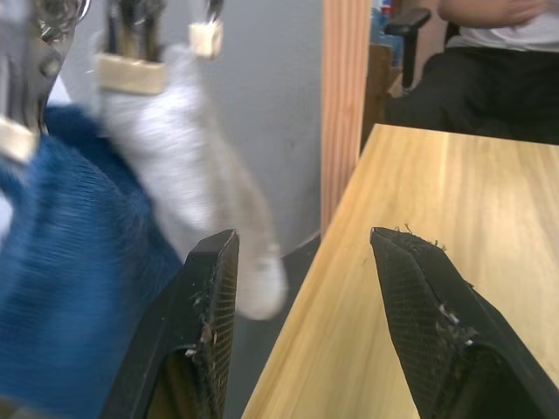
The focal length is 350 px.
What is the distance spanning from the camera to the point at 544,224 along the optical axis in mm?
294

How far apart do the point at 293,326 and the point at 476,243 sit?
174mm

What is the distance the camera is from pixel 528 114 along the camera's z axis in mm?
870

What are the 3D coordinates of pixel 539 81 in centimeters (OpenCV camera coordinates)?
(68.2, -31.9, 85.8)

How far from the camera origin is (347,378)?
0.223 meters

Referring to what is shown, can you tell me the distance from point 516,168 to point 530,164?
1.6cm

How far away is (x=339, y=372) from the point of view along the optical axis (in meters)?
0.227

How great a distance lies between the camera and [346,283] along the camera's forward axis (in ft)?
0.925

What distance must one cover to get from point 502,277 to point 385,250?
0.231 m

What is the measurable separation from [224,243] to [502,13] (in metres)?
1.079

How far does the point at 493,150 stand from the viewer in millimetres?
387

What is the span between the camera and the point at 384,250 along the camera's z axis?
9.4 cm

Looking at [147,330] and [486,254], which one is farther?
[486,254]

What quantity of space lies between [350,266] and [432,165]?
0.172 metres

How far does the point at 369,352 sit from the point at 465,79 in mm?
889

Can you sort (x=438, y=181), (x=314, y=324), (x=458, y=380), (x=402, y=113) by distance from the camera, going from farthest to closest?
(x=402, y=113)
(x=438, y=181)
(x=314, y=324)
(x=458, y=380)

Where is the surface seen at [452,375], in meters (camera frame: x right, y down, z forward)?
(0.032, 0.030, 0.061)

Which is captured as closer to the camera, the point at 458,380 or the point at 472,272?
the point at 458,380

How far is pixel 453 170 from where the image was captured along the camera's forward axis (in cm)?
36.8

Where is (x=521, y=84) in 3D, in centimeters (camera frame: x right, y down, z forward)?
(64.5, -31.7, 87.0)

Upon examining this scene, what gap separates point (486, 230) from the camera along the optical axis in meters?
0.298

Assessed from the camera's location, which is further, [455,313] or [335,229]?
[335,229]

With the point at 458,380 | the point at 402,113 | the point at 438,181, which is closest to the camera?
the point at 458,380
